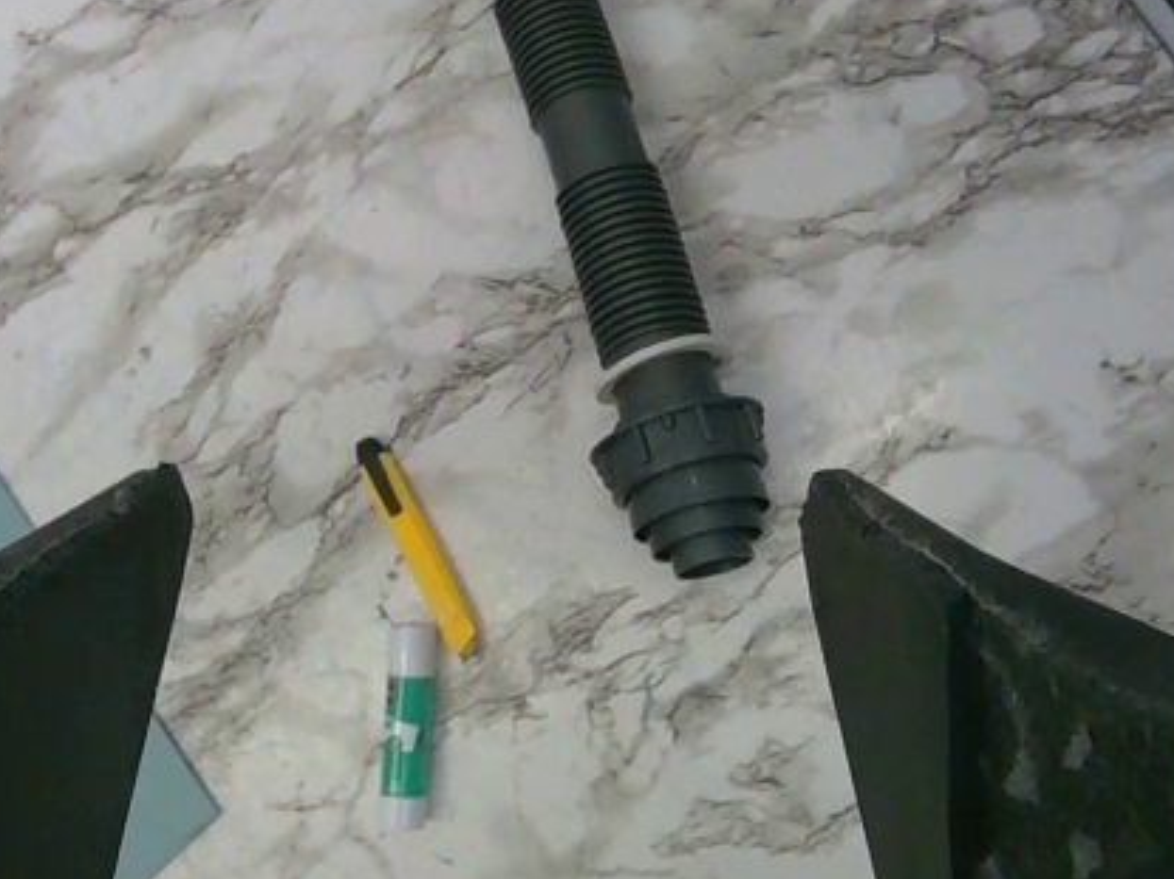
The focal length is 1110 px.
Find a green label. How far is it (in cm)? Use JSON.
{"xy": [408, 693], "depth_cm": 45.8}
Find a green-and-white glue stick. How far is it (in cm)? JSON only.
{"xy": [408, 637], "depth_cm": 46.8}
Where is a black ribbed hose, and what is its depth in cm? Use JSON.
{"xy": [680, 462], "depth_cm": 39.8}
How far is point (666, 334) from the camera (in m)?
0.427
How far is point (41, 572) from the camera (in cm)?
10.9
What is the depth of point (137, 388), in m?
0.540
